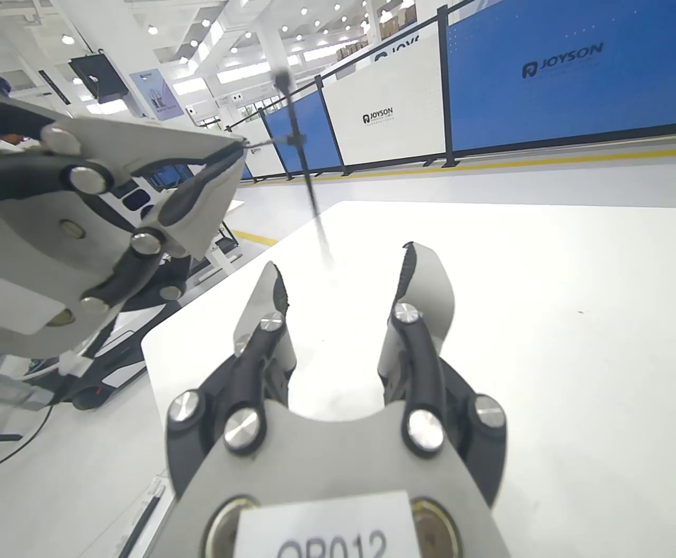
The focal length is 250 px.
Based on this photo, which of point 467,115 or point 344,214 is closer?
point 344,214

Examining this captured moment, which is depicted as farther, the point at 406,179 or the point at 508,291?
the point at 406,179

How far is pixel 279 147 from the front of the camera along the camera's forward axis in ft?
11.796

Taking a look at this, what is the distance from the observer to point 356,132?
2.686m

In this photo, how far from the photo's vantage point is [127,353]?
122.6 cm

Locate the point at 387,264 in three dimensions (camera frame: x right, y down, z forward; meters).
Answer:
(0.076, -0.003, 0.395)

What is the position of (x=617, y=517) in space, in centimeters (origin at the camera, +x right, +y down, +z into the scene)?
(16.3, 14.9, 13.7)

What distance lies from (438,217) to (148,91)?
5665mm

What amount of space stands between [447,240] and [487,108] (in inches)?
85.58

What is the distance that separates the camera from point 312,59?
469.2 centimetres

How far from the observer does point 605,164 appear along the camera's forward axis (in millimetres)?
1509

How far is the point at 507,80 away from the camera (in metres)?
1.737

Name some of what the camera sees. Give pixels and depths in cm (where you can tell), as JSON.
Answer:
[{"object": "zip tie", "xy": [308, 185]}, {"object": "table", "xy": [529, 316], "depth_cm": 25.1}]

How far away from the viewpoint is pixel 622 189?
51.00 inches

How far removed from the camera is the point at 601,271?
0.264 m

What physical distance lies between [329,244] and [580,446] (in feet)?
1.411

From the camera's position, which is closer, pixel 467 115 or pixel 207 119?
pixel 467 115

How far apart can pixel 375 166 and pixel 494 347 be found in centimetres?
289.2
